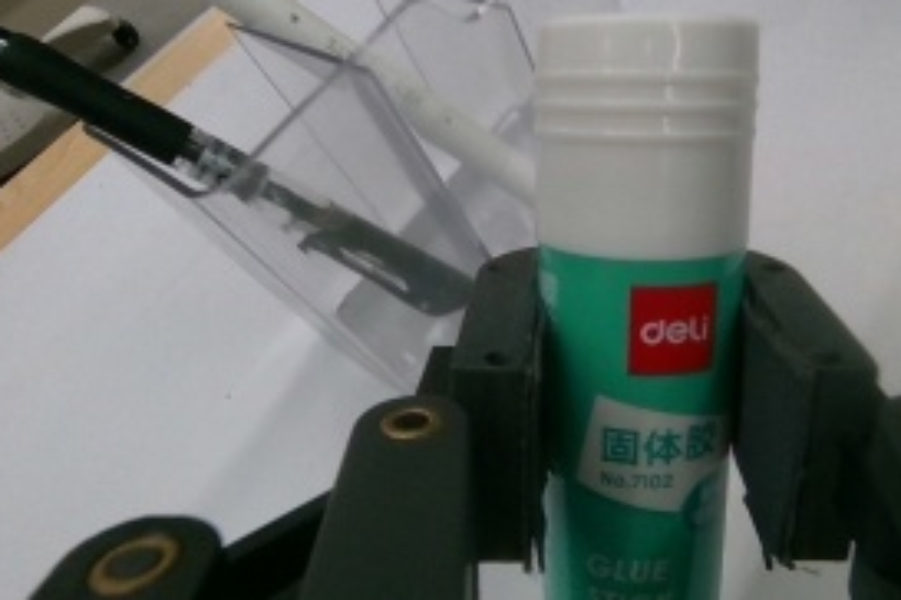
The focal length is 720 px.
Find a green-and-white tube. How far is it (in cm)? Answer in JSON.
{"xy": [645, 77], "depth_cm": 7.6}
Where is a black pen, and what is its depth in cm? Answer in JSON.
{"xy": [28, 64], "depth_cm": 15.2}
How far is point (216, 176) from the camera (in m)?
0.172
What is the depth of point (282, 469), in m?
0.219
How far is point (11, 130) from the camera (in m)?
1.486
